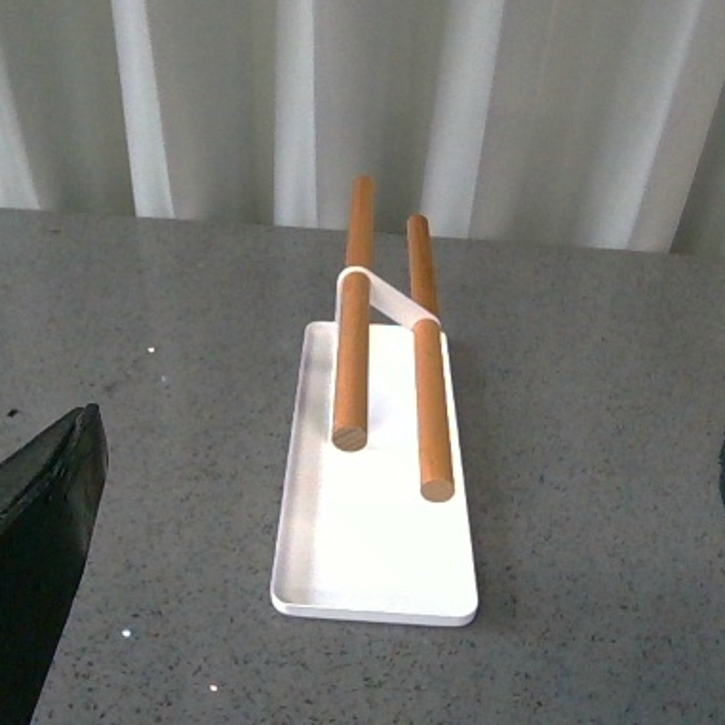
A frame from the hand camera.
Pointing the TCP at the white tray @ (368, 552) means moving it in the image down.
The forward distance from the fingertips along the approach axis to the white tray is 8.3 inches.
